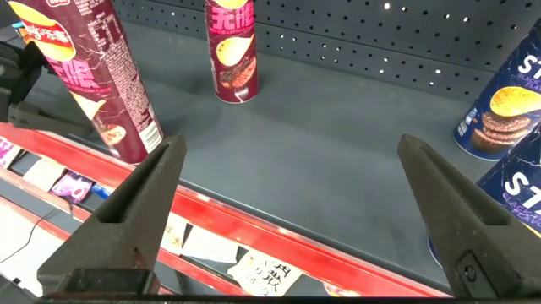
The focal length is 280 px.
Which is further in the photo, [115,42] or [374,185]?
[374,185]

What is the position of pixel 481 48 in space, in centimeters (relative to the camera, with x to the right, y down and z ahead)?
(27.4, -13.4, 35.8)

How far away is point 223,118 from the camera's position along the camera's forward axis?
387mm

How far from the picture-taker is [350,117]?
386mm

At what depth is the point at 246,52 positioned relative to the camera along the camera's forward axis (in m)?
0.347

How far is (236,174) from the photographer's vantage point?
0.325 meters

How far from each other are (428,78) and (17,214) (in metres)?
1.600

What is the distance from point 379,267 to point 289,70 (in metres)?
0.324

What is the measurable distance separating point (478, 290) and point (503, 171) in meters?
0.146

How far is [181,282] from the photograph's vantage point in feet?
3.255

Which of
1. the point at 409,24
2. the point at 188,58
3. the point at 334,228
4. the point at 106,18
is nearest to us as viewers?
the point at 106,18

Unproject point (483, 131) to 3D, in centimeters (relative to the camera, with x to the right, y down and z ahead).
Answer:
(24.3, -2.4, 31.6)

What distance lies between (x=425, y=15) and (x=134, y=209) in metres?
0.414

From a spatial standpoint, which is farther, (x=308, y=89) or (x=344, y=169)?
(x=308, y=89)

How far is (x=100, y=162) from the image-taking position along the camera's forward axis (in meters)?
0.345

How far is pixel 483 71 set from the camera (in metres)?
0.375

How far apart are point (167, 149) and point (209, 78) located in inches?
14.41

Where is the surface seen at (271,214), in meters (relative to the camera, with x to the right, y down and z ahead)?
(0.003, 0.065, 0.290)

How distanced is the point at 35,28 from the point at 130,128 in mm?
115

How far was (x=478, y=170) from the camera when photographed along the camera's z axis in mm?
328

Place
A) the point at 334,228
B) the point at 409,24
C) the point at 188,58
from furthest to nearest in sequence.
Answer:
the point at 188,58 > the point at 409,24 > the point at 334,228

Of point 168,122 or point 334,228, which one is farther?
point 168,122

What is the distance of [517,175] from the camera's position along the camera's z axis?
168mm
